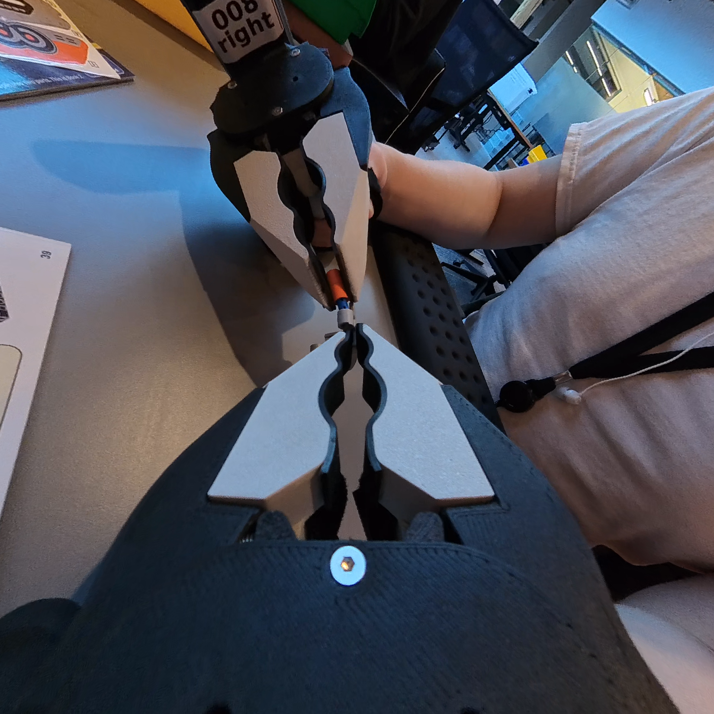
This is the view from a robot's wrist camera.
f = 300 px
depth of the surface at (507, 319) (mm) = 334
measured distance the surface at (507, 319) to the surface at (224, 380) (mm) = 300
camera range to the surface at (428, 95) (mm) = 964
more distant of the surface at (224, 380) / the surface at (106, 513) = surface at (224, 380)
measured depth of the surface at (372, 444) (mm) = 76
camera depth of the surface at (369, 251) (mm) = 319
